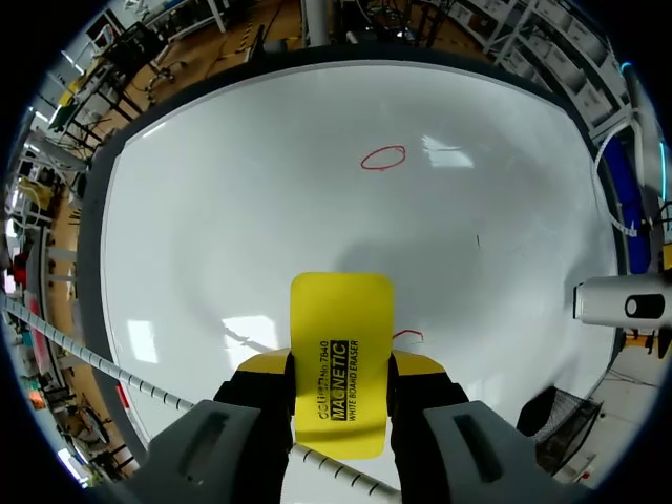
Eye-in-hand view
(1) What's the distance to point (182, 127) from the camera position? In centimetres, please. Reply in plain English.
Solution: The z-distance from the camera to point (182, 127) is 18.5 centimetres.
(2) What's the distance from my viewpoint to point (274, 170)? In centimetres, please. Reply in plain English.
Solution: Looking through the camera, point (274, 170) is about 17.6 centimetres away.
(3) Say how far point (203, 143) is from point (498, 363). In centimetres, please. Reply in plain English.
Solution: Between point (203, 143) and point (498, 363), the distance is 37.7 centimetres.
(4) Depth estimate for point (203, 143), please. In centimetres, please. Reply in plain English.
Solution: The range from the camera to point (203, 143) is 18.1 centimetres.
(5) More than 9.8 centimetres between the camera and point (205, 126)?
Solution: Yes
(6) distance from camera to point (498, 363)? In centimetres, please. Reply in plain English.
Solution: Point (498, 363) is at a depth of 15.6 centimetres.
